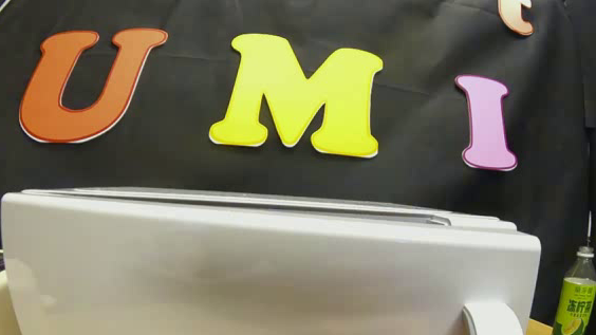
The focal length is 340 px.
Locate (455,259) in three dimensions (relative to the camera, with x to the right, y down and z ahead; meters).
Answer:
(0.064, 0.042, 0.122)

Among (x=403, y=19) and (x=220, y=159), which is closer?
(x=220, y=159)

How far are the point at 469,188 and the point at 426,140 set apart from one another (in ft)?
0.534

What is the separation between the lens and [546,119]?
0.739 metres

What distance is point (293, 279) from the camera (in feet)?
0.392

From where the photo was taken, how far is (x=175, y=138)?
605 mm

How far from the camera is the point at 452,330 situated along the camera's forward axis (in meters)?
0.117

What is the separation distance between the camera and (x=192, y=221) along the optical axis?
0.123 metres

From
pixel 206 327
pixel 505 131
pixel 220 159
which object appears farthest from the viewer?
pixel 505 131

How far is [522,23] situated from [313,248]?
3.539 feet

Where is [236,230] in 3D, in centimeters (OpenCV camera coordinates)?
(-2.3, 2.5, 12.2)

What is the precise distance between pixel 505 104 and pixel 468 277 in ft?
2.589

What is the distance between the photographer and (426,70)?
2.422ft

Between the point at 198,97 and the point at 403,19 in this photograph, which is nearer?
the point at 198,97

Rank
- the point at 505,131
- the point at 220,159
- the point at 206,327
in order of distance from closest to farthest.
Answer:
the point at 206,327 < the point at 220,159 < the point at 505,131

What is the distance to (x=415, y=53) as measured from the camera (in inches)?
29.09

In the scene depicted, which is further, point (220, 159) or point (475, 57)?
point (475, 57)

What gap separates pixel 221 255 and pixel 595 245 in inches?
40.31

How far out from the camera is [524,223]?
0.694m

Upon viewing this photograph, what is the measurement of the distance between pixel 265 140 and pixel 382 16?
0.444 m

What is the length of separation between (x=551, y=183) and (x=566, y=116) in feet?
0.810

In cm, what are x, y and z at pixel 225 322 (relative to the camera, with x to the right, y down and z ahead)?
(-3.1, 6.5, 11.6)

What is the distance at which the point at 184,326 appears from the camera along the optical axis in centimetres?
11.5
